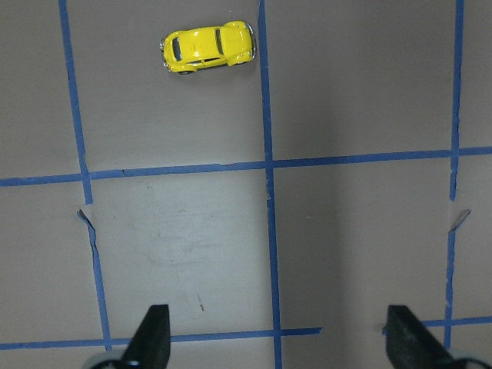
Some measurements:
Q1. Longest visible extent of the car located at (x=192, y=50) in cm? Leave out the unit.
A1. 11.4

